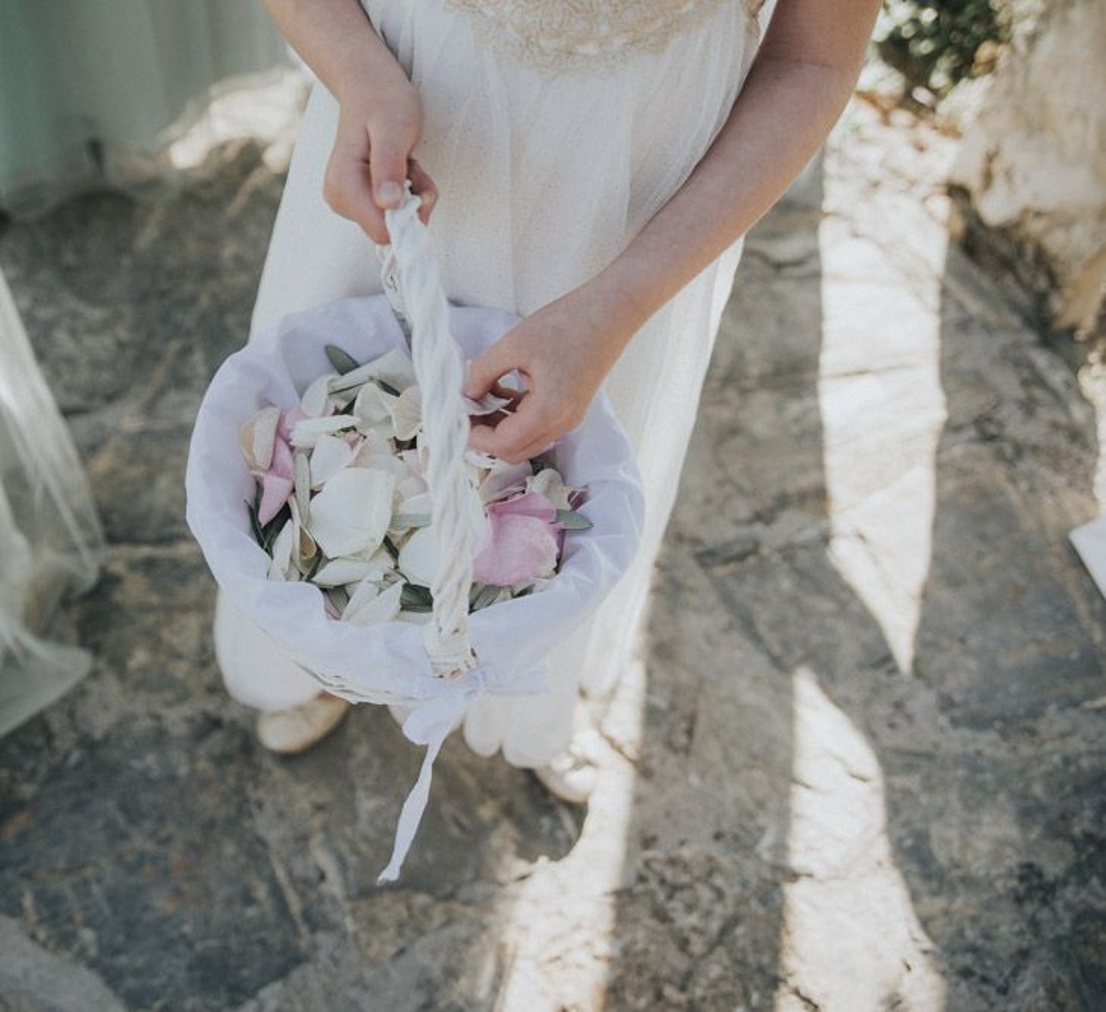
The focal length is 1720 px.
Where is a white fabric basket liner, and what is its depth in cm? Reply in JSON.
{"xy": [399, 641], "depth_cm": 97.0}
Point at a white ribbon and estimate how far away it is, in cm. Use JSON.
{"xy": [434, 738], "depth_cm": 99.8}
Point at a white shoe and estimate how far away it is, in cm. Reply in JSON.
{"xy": [300, 723], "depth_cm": 151.0}
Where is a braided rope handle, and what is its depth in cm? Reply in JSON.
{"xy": [441, 432], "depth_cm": 87.5}
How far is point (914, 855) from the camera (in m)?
1.536
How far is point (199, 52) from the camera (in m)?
1.958
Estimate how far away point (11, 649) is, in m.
1.486
